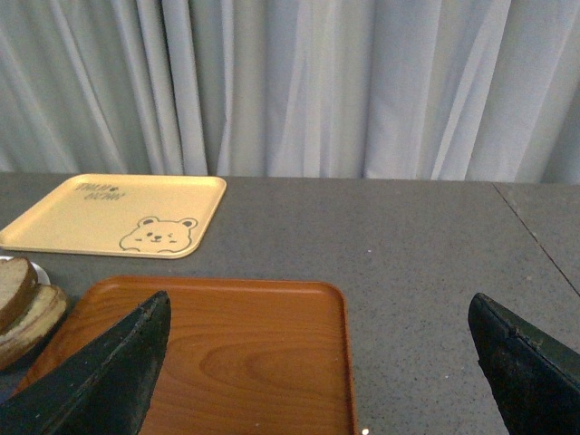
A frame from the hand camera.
> Check whether the distance from the camera to the brown tray at pixel (236, 354) exceeds 20 centimeters. Write 1 for yes and 0 for no.
1
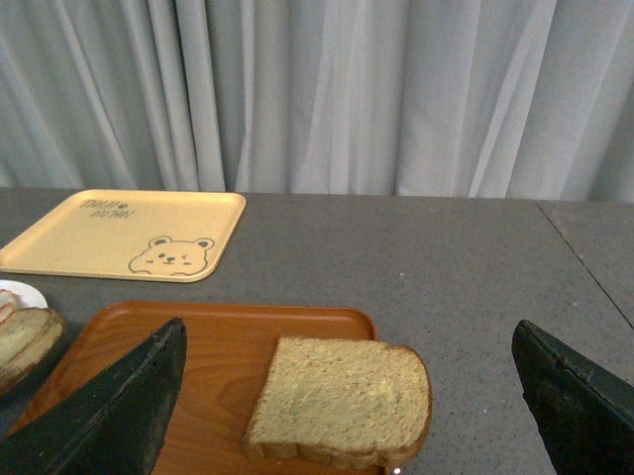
> Check whether the distance from the camera to the wood tray at pixel (213, 346) exceeds 20 centimeters. Write 1 for yes and 0 for no.
1
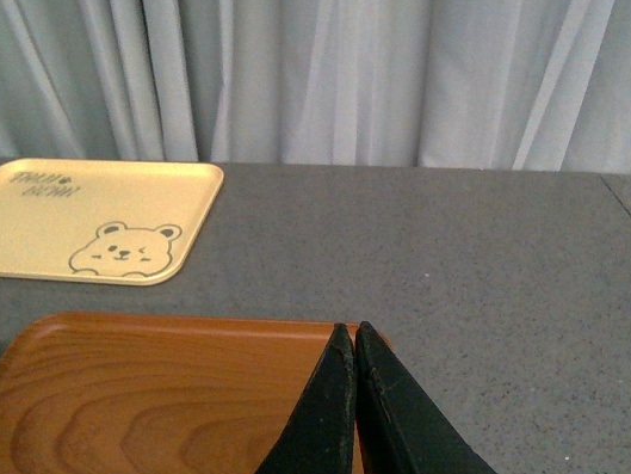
> Check whether the distance from the camera to the brown tray at pixel (136, 417) exceeds 60 centimeters. Write 1 for yes and 0 for no.
0
